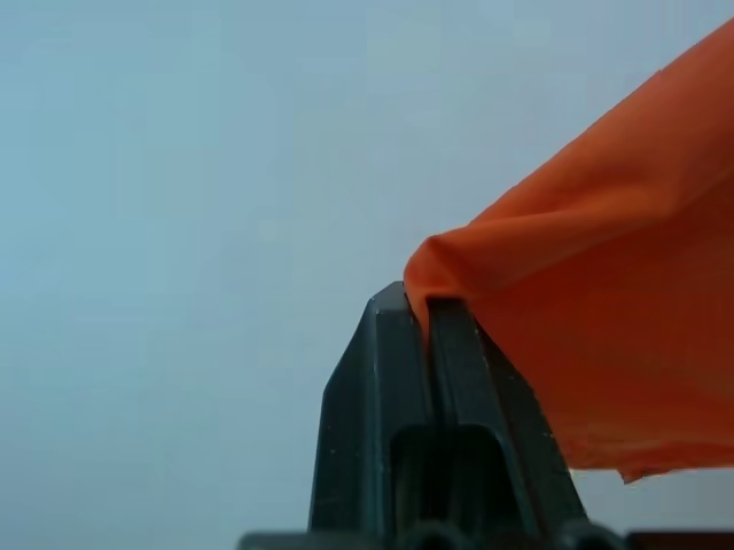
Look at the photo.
Prompt: Range to the surface at (515, 394)?
Options: 6.8 centimetres | 12.8 centimetres
Response: 6.8 centimetres

Prompt: What is the depth value of the surface at (574, 516)?
Options: 3.6 centimetres | 5.7 centimetres
Response: 5.7 centimetres

Prompt: If you stretched a string from the surface at (461, 335) straight to the surface at (515, 394), how long would it be?
Options: 9.3 centimetres | 2.4 centimetres | 1.2 centimetres | 4.7 centimetres
Response: 1.2 centimetres

